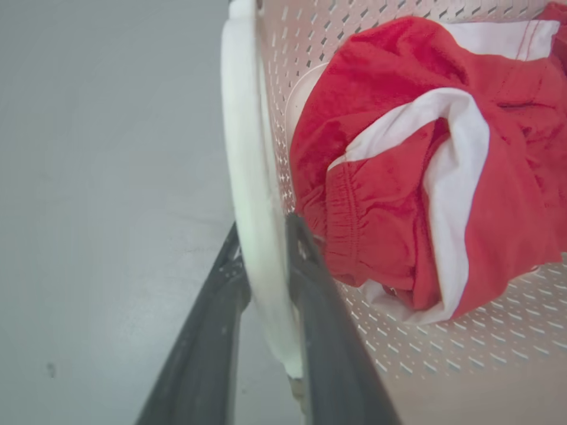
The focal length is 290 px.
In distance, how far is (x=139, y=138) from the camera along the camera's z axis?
0.267 metres

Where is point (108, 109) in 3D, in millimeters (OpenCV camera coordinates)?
(-167, -99, 268)

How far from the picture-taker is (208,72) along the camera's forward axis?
26.0 centimetres

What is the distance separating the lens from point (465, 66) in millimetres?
207

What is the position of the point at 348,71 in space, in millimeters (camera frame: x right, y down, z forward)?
(47, -104, 210)

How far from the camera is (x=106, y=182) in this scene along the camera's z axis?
27.0 cm

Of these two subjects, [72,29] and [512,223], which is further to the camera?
[72,29]

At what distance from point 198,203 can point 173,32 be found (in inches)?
6.33

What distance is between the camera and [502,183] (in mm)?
189

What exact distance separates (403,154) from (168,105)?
0.684ft

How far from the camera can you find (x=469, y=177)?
18.8cm

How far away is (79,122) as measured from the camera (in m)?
0.270

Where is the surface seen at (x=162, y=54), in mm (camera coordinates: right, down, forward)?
(-113, -148, 260)

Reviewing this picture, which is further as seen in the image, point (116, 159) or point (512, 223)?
point (116, 159)

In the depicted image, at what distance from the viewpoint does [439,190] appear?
193 millimetres

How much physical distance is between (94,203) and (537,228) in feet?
1.186

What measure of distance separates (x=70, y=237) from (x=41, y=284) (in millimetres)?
55

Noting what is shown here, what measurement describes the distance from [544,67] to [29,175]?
1.515 feet

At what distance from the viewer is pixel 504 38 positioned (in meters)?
0.211

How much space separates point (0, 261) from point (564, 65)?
21.10 inches
